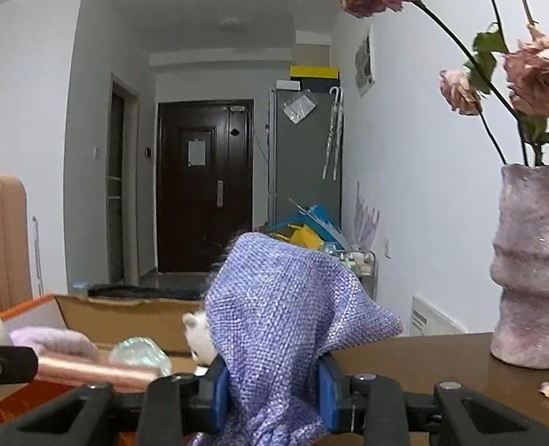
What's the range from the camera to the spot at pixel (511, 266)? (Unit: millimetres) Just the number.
395
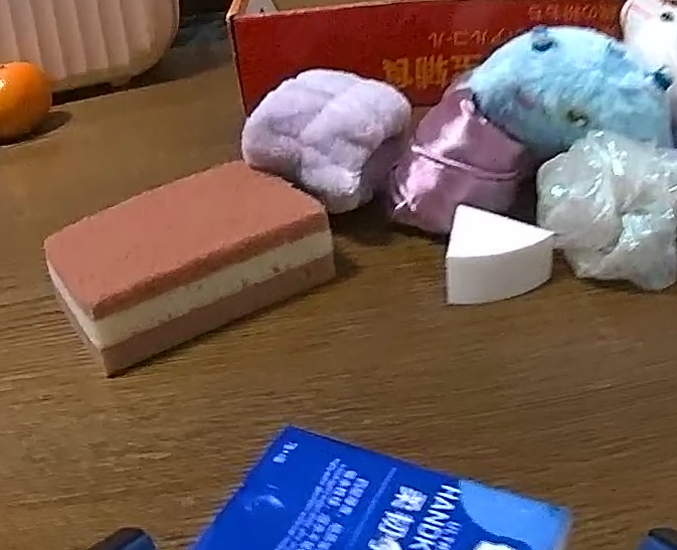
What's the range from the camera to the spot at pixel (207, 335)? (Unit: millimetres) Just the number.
273
